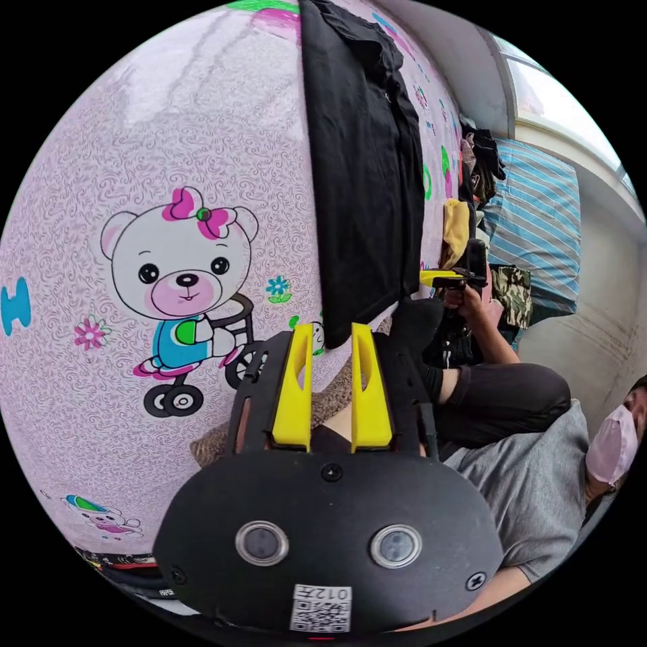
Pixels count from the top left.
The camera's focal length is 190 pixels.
How far away does the black short sleeve at (360, 168) sit from the point where this was shot? Round it.
~18 centimeters.
Between the surface at (428, 290) and the black short sleeve at (360, 168), what's the distance? Round it.
~50 centimeters.
Estimate the distance between the camera and the surface at (366, 251). Round it.
~24 centimeters.
Estimate depth: the surface at (428, 290). Round it.
~57 centimeters.
Depth of the surface at (284, 166) from the viewer? Round it.
~13 centimeters.
What distance separates the surface at (248, 247) from the camera? Round it.
~14 centimeters.
Which of the surface at (227, 195) or the surface at (284, 321) is the shorter distance from the camera?
The surface at (227, 195).
